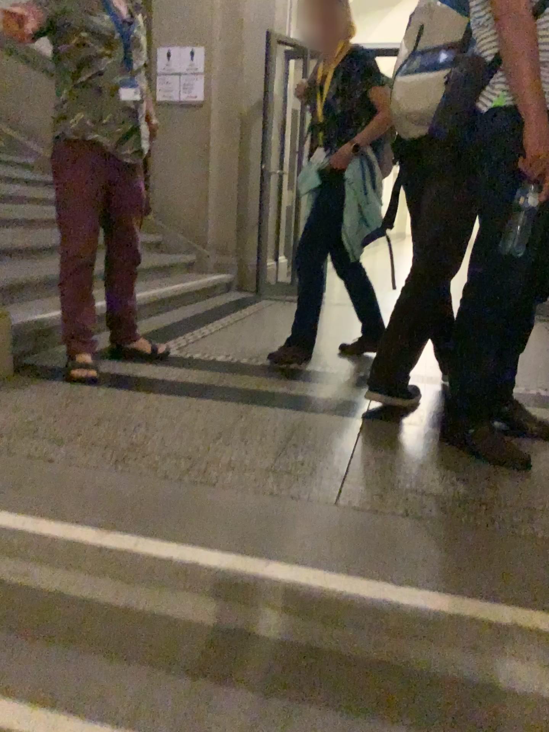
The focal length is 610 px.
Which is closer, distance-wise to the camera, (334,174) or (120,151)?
(120,151)

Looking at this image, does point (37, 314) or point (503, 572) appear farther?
point (37, 314)

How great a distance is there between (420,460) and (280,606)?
2.36 feet

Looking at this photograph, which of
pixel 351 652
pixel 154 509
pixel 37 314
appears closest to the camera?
pixel 351 652

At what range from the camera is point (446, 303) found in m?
2.08

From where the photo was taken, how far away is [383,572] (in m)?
1.18

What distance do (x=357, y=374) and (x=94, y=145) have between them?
1.41m

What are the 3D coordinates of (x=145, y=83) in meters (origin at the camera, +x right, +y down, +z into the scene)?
(-0.51, -1.09, 2.42)

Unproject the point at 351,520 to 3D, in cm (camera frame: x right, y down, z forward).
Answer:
(18, 36, 137)

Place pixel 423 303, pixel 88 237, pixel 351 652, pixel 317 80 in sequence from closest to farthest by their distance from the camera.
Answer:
1. pixel 351 652
2. pixel 423 303
3. pixel 88 237
4. pixel 317 80

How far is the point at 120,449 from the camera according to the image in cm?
170

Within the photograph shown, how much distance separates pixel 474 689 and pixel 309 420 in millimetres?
1036

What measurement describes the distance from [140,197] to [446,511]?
6.37ft

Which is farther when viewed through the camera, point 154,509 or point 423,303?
point 423,303

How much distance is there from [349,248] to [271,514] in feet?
5.82

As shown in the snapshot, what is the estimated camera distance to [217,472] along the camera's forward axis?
5.24 ft

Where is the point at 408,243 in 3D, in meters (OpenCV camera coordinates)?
(0.61, -0.52, 2.76)

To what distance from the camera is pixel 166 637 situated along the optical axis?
119 centimetres

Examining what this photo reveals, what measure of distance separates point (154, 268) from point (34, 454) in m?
3.40

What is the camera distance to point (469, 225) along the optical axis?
2.12m

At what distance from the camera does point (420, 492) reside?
153cm

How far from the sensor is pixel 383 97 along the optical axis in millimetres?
2609

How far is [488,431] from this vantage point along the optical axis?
1884 millimetres
